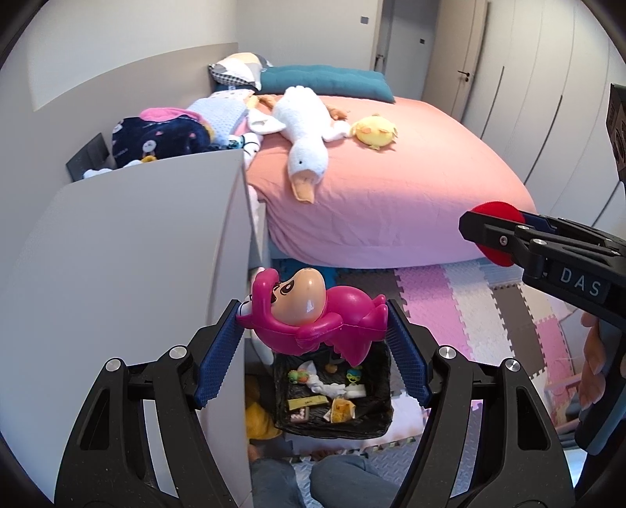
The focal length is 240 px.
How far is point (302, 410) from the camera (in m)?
0.708
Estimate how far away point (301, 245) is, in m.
0.940
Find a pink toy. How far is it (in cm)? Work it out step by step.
Location: (342, 318)
Edge pixels: (244, 301), (386, 327)
Size in the image = √((386 − 244)² + (327 − 301)²) = 144 px
Physical size ≈ 6.3 cm
Distance from the camera = focal length × physical size / size in the image = 240 × 6.3 / 144 = 10.5 cm
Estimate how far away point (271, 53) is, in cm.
202.2
